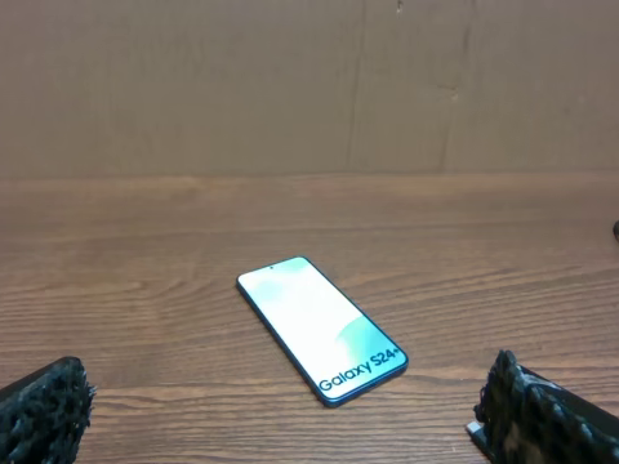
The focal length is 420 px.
For this image, determine the depth of the spot at pixel (525, 23). Answer in meters. Digits only.
0.553

What is the distance between the camera and the spot at pixel (589, 266)? Answer in meters. Digits only.
0.438

Which sits in front relative to the camera, the spot at pixel (298, 205) or the spot at pixel (426, 342)?
spot at pixel (426, 342)

Looking at this photo, what's the depth of the spot at pixel (93, 116)? Answer in meters. Digits only.
0.521

How far apart are the spot at pixel (93, 116) and the spot at pixel (525, 23) in real space, point to point? Answer in meters. Digits only.
0.571

Distance of the spot at pixel (348, 273) from the lens? Answer in meters. Digits only.
0.412

Is the spot at pixel (511, 197) out past 1 m from the camera? Return a boolean.
false

